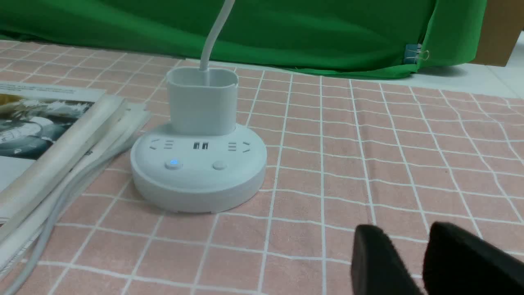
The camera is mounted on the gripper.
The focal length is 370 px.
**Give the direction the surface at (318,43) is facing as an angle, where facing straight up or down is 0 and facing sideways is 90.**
90 degrees.

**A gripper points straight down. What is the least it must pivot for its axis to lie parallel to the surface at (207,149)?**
89 degrees.

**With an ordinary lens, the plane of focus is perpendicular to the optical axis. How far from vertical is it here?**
35 degrees.

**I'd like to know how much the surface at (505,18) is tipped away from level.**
86 degrees.

